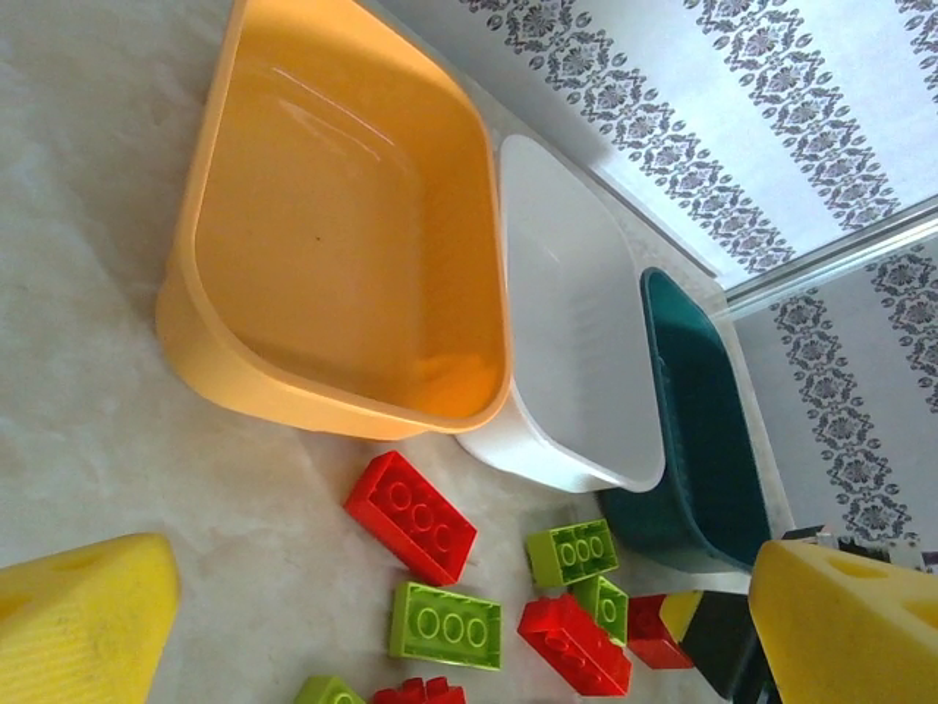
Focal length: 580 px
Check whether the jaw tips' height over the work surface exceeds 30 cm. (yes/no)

no

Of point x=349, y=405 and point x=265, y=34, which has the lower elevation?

point x=265, y=34

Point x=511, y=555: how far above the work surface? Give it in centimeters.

about 0.0 cm

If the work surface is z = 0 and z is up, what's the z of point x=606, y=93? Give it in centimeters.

about 6.8 cm

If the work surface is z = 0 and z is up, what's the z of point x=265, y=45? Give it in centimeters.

about 2.4 cm

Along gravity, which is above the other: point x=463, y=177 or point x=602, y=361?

point x=463, y=177

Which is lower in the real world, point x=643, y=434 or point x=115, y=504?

point x=115, y=504

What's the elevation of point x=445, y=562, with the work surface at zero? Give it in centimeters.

about 2.0 cm

